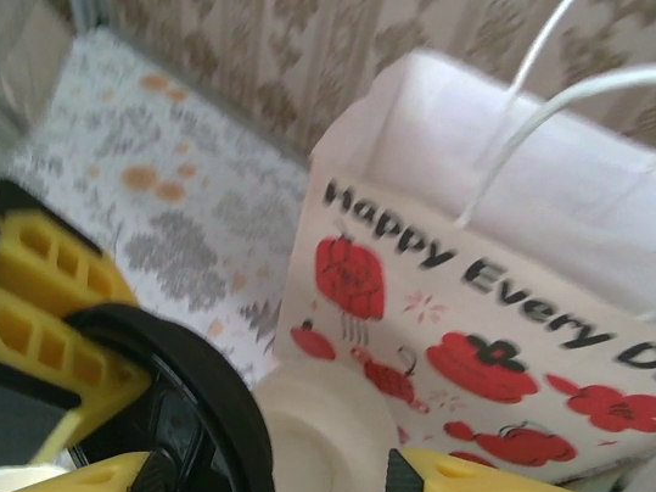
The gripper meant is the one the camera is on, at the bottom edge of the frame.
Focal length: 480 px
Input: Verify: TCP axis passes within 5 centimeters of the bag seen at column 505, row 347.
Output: No
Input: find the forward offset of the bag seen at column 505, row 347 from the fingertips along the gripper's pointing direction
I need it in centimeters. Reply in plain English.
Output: In the gripper's forward direction, the gap from the tips to the bag seen at column 505, row 347 measures 12.7 centimeters.
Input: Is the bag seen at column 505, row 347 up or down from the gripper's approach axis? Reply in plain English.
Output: For pointing at the bag seen at column 505, row 347, the required vertical shift in the end effector's frame is down.
